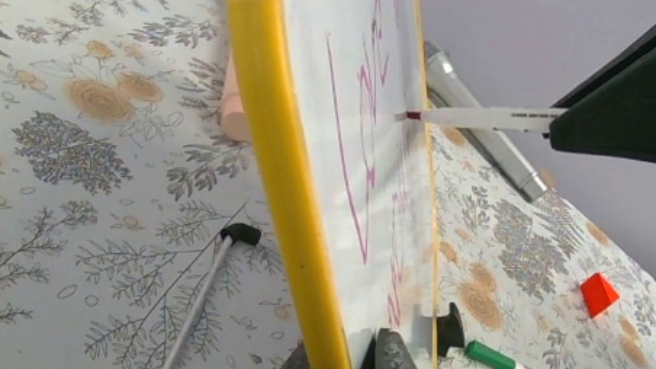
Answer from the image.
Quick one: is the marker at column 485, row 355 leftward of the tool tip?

No

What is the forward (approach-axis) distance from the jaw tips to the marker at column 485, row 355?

15.8cm

